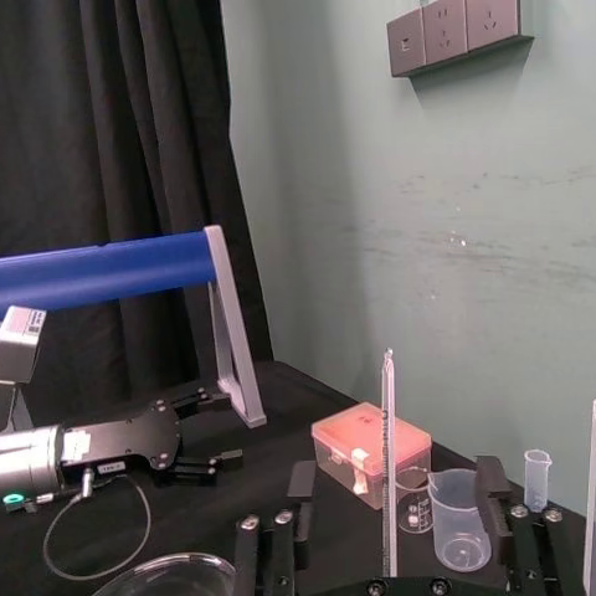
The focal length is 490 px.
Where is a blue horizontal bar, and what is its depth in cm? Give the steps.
Pixel: (70, 278)
Endpoints: (90, 246), (100, 302)
Span in the image = √((100 − 90)² + (302 − 246)²) = 57 px
Actual span ≈ 7.1 cm
Depth = focal length × actual span / span in the image = 490 × 7.1 / 57 = 61.0 cm
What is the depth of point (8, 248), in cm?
112.7
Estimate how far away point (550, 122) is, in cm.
67.6
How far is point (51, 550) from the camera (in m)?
0.483
